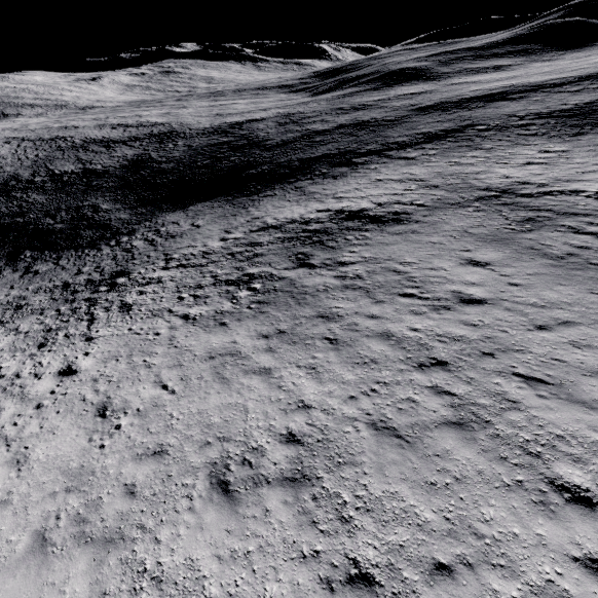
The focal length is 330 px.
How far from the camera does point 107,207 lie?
149 ft

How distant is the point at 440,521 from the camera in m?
6.26

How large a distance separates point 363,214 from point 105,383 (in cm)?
1828

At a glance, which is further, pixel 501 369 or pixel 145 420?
pixel 145 420

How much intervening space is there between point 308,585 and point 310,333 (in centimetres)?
770

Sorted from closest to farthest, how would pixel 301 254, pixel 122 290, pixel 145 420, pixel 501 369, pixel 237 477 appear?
1. pixel 237 477
2. pixel 501 369
3. pixel 145 420
4. pixel 301 254
5. pixel 122 290

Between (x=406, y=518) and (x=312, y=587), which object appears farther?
(x=406, y=518)

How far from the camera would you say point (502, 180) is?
21.9m

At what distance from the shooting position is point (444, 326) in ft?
36.7

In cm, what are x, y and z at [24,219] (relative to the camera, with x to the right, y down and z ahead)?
(-3947, -1147, 4621)

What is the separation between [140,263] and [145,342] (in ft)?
50.2

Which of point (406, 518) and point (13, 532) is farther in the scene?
point (13, 532)

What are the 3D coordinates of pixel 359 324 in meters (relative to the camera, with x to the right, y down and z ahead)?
(2.23, 0.93, 12.38)

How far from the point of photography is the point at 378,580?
5.68m

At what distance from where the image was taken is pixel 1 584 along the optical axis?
6.84 metres

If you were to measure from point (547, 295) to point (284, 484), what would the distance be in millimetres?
10554

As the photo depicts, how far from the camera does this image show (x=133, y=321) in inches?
704

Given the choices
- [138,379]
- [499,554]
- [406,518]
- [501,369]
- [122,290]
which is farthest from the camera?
[122,290]

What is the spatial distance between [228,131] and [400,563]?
242 ft

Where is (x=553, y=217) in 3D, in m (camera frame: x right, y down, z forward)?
(12.41, -4.02, 16.19)

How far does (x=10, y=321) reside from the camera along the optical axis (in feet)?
78.9

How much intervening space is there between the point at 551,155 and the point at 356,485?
27988 millimetres

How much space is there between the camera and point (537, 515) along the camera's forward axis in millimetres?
6051
